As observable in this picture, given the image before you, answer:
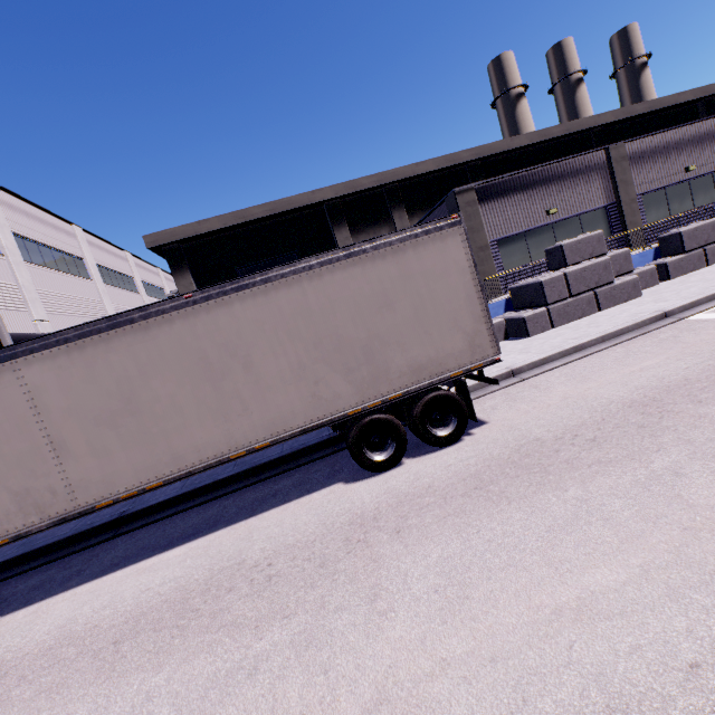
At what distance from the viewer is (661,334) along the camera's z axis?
9.15m

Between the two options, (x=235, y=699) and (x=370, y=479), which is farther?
(x=370, y=479)

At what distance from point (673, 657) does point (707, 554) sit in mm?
1116

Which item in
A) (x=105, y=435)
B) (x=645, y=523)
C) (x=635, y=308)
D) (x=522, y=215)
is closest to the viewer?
(x=645, y=523)

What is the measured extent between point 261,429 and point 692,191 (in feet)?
78.7

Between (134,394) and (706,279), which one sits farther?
(706,279)

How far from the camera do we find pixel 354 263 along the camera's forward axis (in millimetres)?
6195

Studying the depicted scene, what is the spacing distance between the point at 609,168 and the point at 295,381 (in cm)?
1925

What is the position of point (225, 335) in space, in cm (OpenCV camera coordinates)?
(-218, -36, 589)

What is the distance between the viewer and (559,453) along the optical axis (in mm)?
5332

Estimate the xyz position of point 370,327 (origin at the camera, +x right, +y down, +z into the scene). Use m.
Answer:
(0.23, -0.52, 6.31)

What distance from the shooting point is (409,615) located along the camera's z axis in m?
3.43

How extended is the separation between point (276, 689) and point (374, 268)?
18.2ft

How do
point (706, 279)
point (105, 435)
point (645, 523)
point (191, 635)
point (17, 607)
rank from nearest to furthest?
point (645, 523)
point (191, 635)
point (105, 435)
point (17, 607)
point (706, 279)

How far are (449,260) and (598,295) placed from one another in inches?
379

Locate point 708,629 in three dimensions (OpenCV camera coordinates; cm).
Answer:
(248, 192, 253)

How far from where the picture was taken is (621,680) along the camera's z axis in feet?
7.87

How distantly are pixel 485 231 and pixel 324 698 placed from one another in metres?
16.5

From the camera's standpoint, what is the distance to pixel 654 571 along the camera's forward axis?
121 inches

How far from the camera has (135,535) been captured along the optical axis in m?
7.38

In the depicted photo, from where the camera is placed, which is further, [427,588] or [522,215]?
[522,215]

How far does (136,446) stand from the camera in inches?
226

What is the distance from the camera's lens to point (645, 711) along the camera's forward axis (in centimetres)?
221
